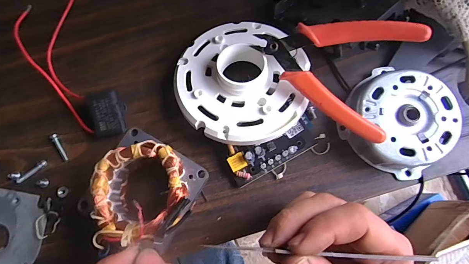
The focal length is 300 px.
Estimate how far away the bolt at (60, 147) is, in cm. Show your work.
Edges: (52, 134), (68, 161)
True size across the line of sight ≈ 2.7 cm
Apparent size = √((68 - 52)² + (161 - 134)²) = 31 px
Distance from the camera = focal length × true size / apparent size = 300 × 2.7 / 31 = 26.1 cm
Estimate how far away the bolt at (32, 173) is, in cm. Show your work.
Edges: (15, 183), (47, 161)
True size across the line of sight ≈ 3.3 cm
Apparent size = √((47 - 15)² + (183 - 161)²) = 39 px
Distance from the camera = focal length × true size / apparent size = 300 × 3.3 / 39 = 25.4 cm
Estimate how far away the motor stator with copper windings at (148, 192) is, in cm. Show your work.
Edges: (169, 145), (99, 254)
True size across the line of sight ≈ 9.5 cm
Apparent size = √((169 - 99)² + (254 - 145)²) = 130 px
Distance from the camera = focal length × true size / apparent size = 300 × 9.5 / 130 = 21.9 cm
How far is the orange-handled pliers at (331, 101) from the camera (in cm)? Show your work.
Edges: (257, 35), (432, 35)
True size across the line of sight ≈ 13.2 cm
Apparent size = 432 - 257 = 175 px
Distance from the camera = focal length × true size / apparent size = 300 × 13.2 / 175 = 22.6 cm
